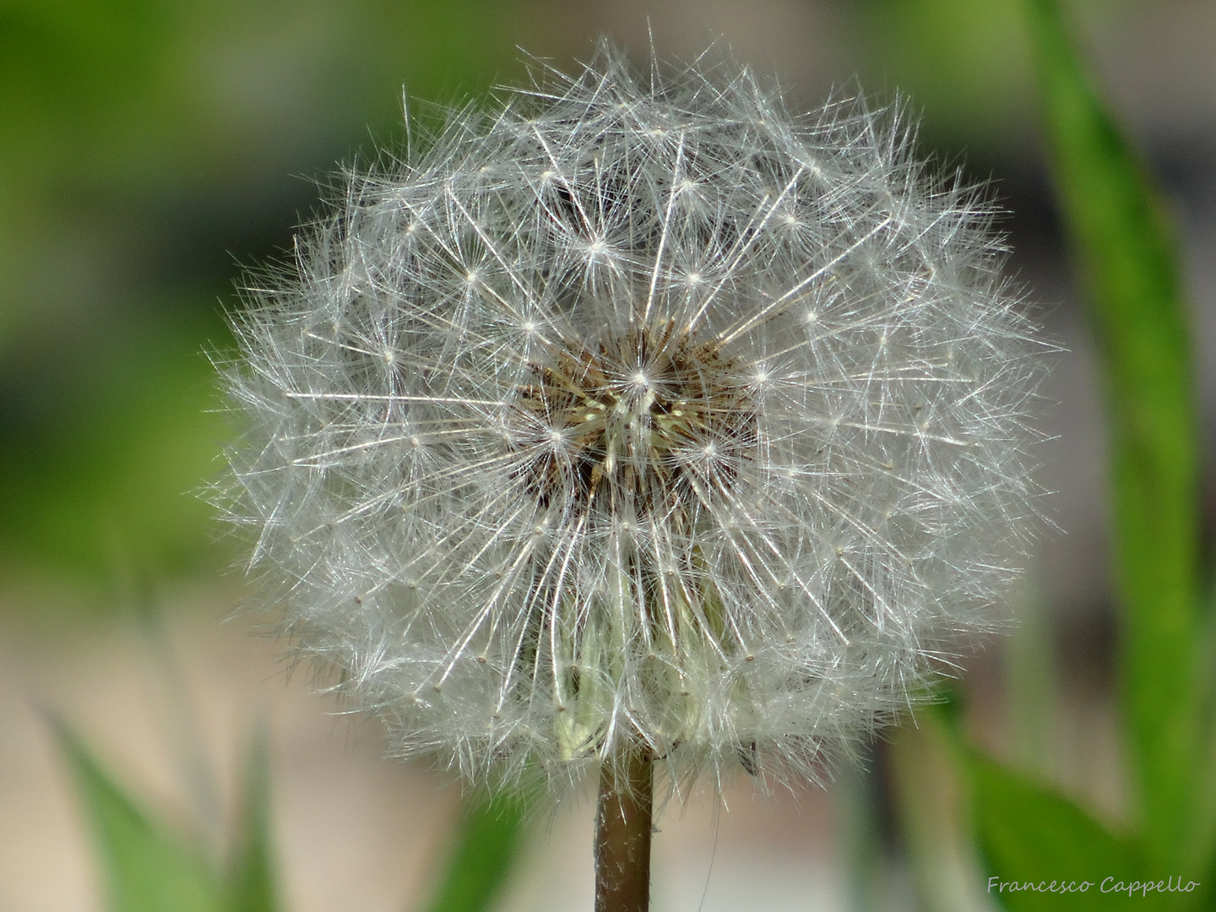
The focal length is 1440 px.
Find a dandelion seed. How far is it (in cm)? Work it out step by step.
Position in the image: (637, 431)
Endpoints: (230, 491), (1039, 370)
Apparent span = √((1039 − 230)² + (491 − 370)²) = 818 px
Actual span ≈ 4.3 cm
Distance from the camera = focal length × actual span / apparent span = 1440 × 4.3 / 818 = 7.6 cm
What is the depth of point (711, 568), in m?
0.072
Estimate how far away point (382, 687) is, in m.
0.075
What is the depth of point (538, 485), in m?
0.074
